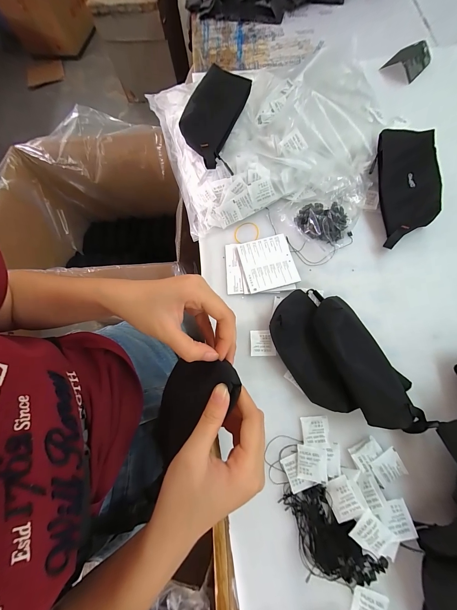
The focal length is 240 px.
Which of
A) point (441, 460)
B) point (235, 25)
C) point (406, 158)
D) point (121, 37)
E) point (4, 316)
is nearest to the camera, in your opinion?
point (4, 316)

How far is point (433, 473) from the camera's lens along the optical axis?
0.325 metres

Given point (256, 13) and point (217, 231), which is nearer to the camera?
point (217, 231)

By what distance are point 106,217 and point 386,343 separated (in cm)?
118.5

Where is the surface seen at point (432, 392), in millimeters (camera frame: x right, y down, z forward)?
(303, 130, 356)

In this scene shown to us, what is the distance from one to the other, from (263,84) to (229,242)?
34.4 cm

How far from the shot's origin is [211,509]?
0.177m

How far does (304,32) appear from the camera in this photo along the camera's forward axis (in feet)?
2.141

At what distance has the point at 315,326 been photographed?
352 millimetres

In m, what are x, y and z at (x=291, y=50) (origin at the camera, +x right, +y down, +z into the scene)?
(0.168, -0.681, 0.642)

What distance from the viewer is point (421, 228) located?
1.431ft

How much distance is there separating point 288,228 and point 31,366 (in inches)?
16.63

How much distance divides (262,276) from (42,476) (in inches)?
14.41

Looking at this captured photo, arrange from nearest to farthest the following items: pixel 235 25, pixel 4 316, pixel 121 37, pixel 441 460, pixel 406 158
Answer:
pixel 4 316 < pixel 441 460 < pixel 406 158 < pixel 235 25 < pixel 121 37

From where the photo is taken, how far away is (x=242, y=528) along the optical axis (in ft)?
1.063

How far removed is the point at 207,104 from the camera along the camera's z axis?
16.86 inches

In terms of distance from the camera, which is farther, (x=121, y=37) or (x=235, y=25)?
(x=121, y=37)

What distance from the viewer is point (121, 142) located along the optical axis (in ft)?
2.652

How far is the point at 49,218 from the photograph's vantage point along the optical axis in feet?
3.165

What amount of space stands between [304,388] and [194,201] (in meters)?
0.383

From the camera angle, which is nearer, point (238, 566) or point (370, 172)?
point (238, 566)

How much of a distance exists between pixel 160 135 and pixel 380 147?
0.677 meters

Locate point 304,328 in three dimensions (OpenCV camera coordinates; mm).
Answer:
(113, 36, 357)
